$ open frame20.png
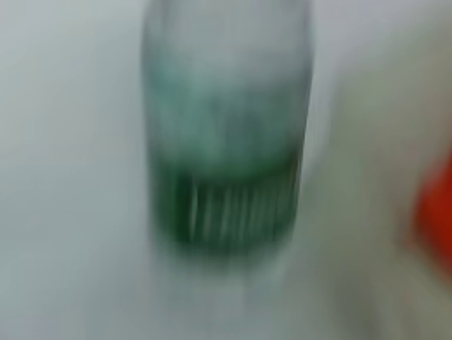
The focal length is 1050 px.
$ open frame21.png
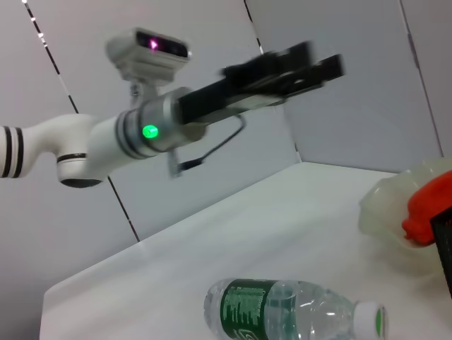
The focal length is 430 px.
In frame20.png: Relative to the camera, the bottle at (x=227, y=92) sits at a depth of 34.8 cm.
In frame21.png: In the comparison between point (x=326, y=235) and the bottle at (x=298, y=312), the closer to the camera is the bottle at (x=298, y=312).
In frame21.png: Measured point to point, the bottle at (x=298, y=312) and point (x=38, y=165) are 60.6 cm apart.
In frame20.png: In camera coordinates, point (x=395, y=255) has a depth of 42.1 cm.
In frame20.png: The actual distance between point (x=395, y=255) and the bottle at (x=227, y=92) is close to 11.5 cm.
